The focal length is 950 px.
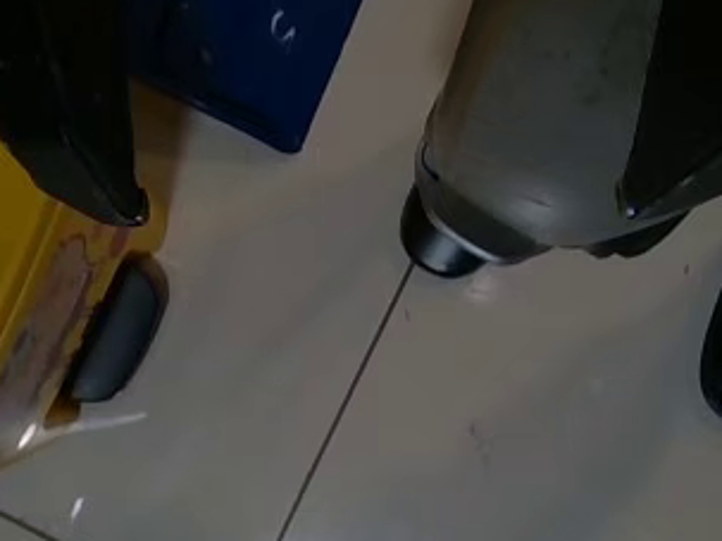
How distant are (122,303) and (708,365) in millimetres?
398

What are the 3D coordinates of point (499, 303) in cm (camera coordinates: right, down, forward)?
(9.5, 2.3, 66.1)

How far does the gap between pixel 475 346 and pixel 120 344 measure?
244 millimetres

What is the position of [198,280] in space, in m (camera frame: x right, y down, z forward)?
(-0.115, 0.007, 0.660)

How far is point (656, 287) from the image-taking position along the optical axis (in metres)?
0.66

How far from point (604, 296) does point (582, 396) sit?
7.1 cm

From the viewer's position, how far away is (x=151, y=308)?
0.64 m

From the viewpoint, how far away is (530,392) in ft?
2.16

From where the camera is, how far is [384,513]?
25.90 inches

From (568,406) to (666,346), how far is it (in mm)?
79

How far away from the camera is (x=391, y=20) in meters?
0.67

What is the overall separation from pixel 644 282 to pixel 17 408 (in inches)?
16.64

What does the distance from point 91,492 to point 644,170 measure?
614mm

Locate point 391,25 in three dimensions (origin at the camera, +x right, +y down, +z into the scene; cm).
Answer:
(2.1, -17.0, 66.5)

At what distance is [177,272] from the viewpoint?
25.99 inches

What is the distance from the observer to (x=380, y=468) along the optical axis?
0.66m

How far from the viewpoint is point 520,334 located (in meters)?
0.66

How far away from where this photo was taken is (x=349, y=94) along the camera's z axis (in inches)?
26.12
